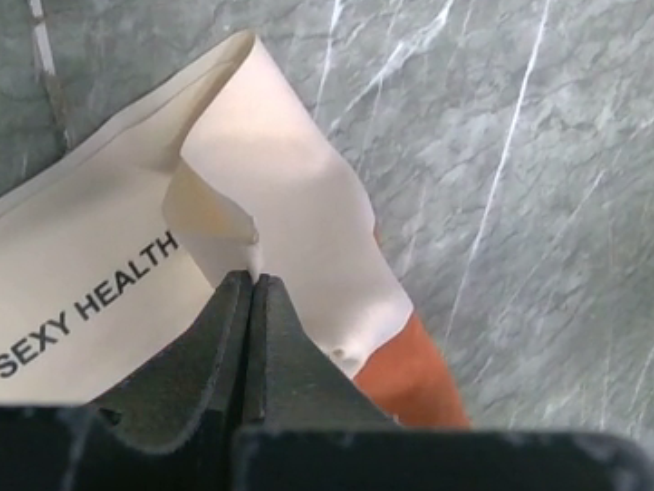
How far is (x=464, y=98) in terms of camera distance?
0.885 feet

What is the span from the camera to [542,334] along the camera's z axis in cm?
36.9

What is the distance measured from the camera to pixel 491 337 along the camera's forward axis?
1.112ft

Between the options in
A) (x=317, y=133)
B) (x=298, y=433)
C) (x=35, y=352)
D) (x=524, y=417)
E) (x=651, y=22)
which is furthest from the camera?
(x=524, y=417)

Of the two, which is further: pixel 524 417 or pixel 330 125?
pixel 524 417

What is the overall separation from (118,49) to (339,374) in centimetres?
12.1

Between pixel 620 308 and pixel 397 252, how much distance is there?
0.667ft

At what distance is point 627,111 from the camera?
1.144 ft

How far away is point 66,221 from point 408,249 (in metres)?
0.138

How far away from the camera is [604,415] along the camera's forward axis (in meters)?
0.453

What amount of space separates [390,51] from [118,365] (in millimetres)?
134

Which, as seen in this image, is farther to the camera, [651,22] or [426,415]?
[651,22]

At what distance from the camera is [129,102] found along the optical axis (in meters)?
0.184

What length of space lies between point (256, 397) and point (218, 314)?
0.111 ft

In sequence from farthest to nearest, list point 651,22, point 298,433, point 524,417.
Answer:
point 524,417, point 651,22, point 298,433

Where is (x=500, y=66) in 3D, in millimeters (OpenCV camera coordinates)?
(68, -70, 277)

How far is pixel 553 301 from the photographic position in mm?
364

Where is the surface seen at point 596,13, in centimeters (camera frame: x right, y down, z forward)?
(11.6, -10.0, 30.6)

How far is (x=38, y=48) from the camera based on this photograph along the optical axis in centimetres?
16.5

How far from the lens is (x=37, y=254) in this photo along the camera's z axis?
0.598 feet

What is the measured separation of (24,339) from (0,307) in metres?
0.012

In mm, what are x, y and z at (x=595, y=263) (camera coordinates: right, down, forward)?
(139, 9, 379)
